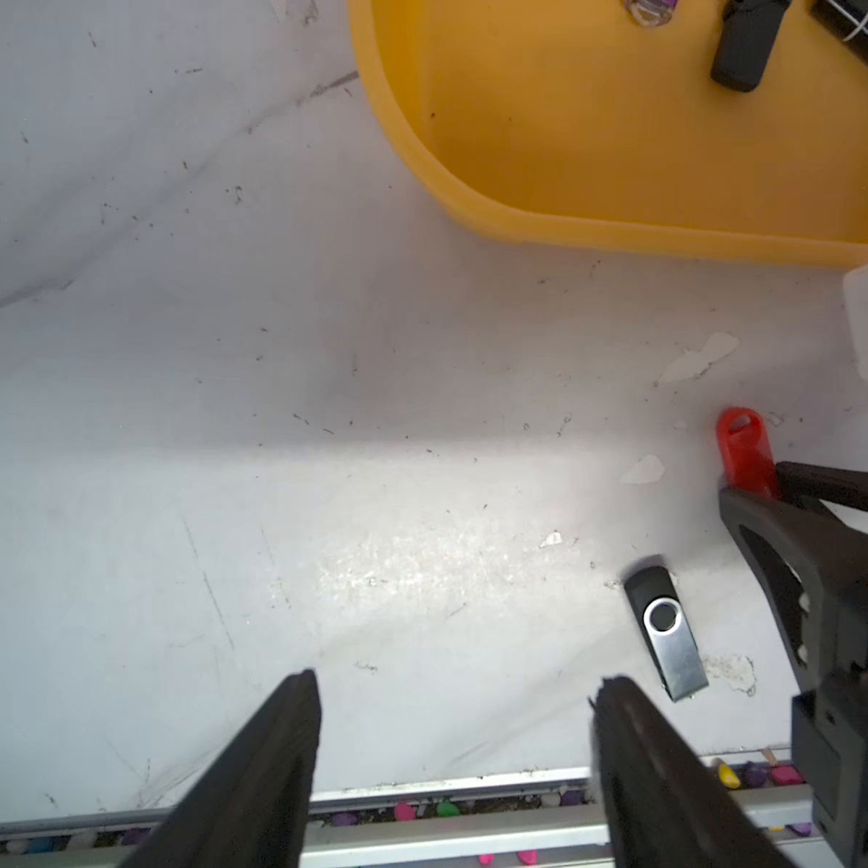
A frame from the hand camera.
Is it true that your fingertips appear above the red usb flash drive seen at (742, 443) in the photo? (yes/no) no
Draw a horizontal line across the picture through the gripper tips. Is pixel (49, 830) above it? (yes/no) no
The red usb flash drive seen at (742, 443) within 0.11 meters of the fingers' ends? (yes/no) no
